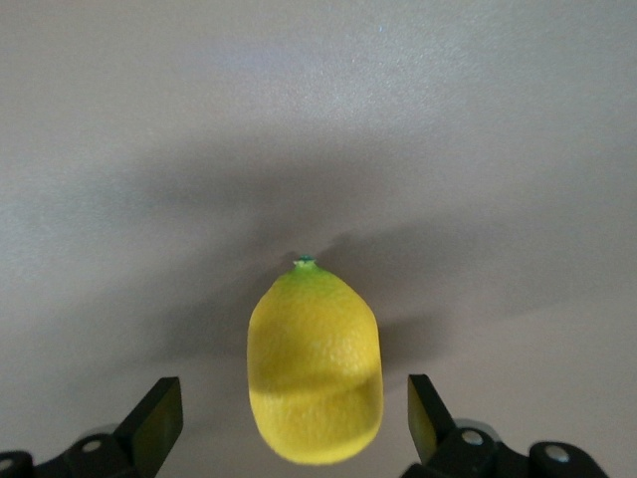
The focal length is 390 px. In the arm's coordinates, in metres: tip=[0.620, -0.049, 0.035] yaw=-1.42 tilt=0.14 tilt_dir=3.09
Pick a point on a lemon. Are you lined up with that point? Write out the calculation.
Lemon: at (316, 363)
Going straight down, the gripper lands at: (295, 380)
Error right in the image ≈ 0.009 m
Error up in the image ≈ 0.019 m
Image right, in the arm's axes = (cos(yaw), sin(yaw)) = (cos(-1.42), sin(-1.42)) = (0.150, -0.989)
Image up, in the arm's axes = (-sin(yaw), cos(yaw)) = (0.989, 0.150)
Move = error right * image right + error up * image up = 0.009 * (0.150, -0.989) + 0.019 * (0.989, 0.150) = (0.020, -0.006) m
Target = tip + move = (0.620, -0.049) + (0.020, -0.006) = (0.640, -0.055) m
Length of the move = sqrt(0.020^2 + (-0.006)^2) = 0.021 m
Lined up (within 0.02 m)? 0.021 >= 0.02, so no
